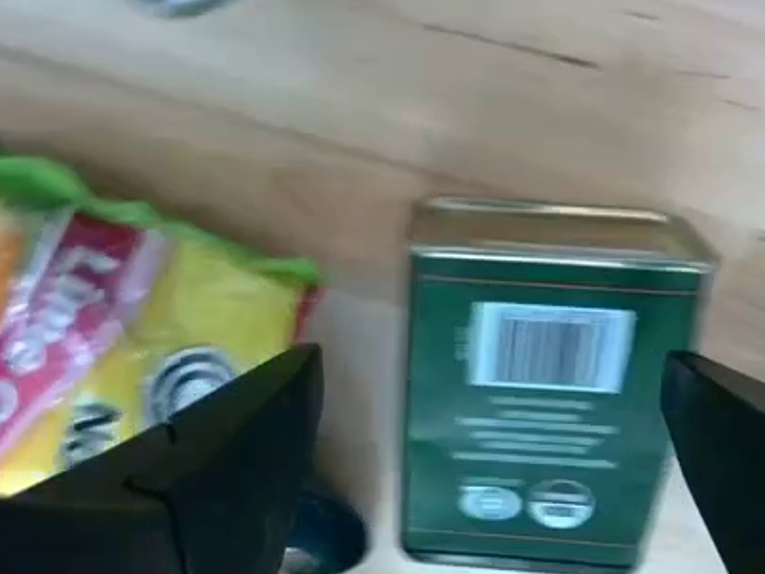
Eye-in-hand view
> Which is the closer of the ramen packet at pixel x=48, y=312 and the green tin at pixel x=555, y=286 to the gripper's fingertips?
the green tin
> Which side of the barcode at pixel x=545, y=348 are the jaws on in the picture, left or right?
left
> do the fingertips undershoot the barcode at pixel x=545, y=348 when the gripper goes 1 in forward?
no
